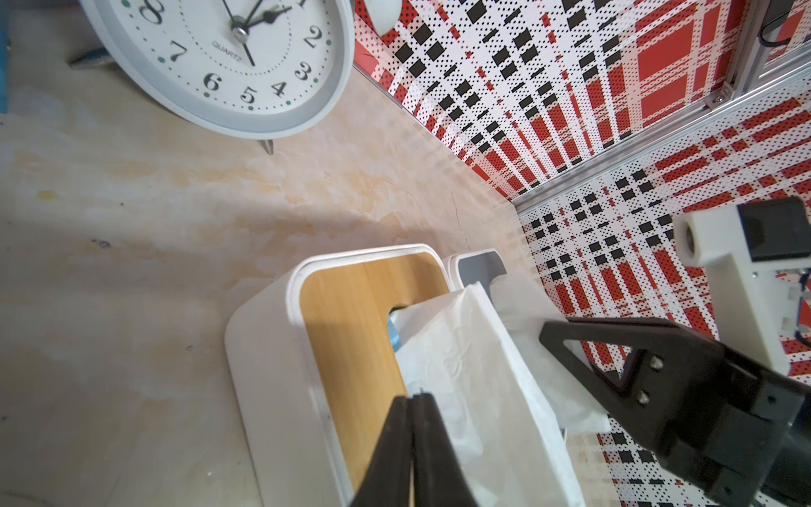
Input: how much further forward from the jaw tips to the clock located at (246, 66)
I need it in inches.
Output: ~4.2 in
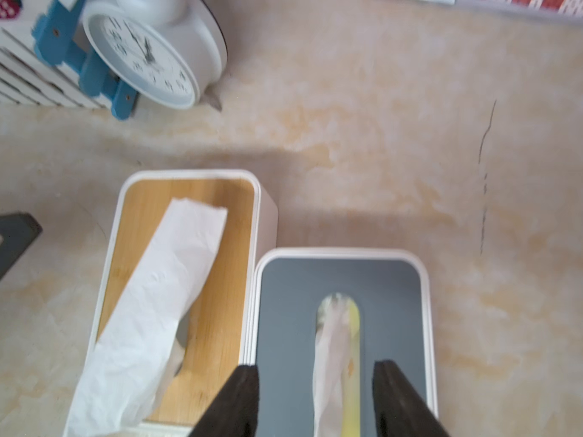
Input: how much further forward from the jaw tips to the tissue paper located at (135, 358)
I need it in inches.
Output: ~1.9 in
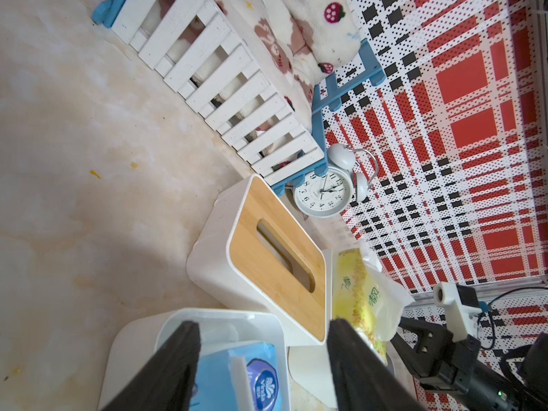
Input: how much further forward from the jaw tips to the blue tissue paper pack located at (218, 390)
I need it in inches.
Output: ~0.5 in
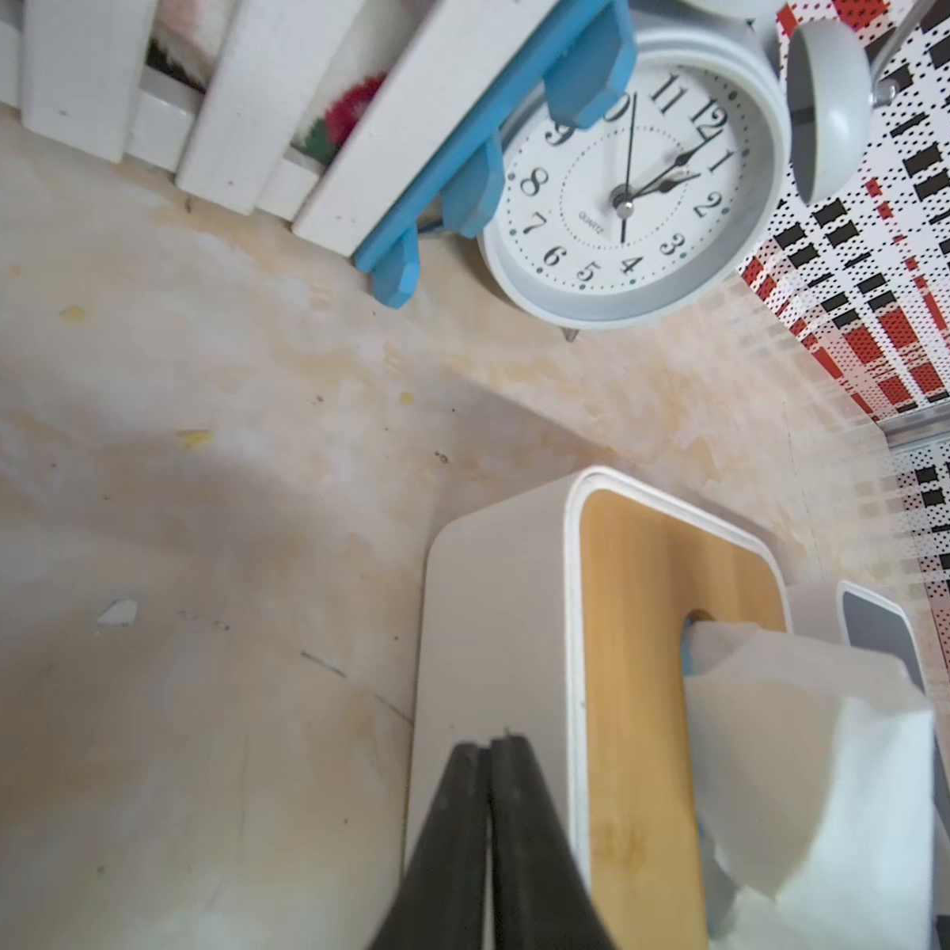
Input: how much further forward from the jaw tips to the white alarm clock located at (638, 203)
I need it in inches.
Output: ~5.7 in
